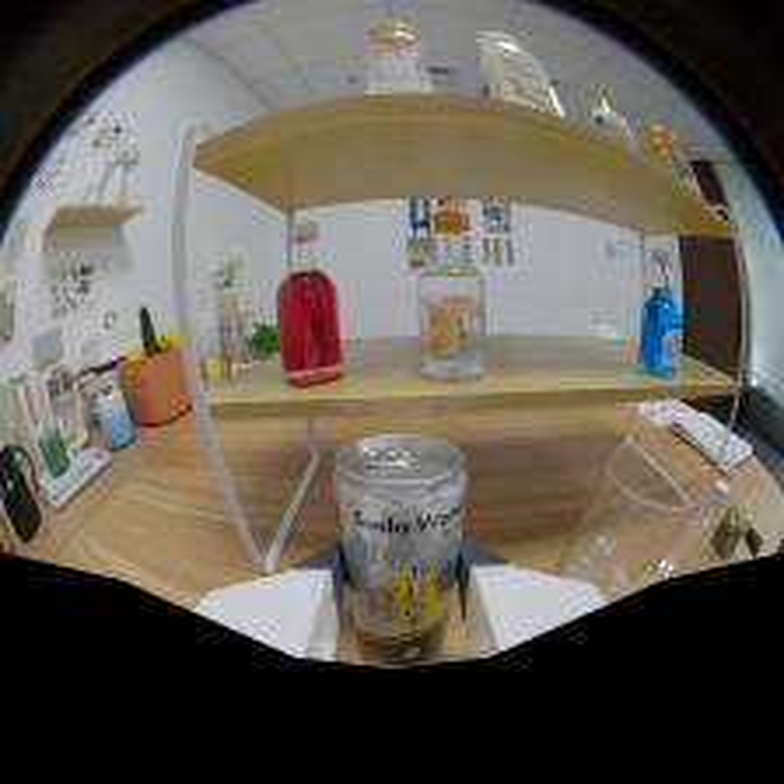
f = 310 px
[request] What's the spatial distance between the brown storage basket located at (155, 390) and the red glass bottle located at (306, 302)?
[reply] My estimate is 21.5 in.
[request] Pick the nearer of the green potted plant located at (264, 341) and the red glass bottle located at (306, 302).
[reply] The red glass bottle.
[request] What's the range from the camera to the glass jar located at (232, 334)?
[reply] Roughly 22.4 in from the viewpoint.
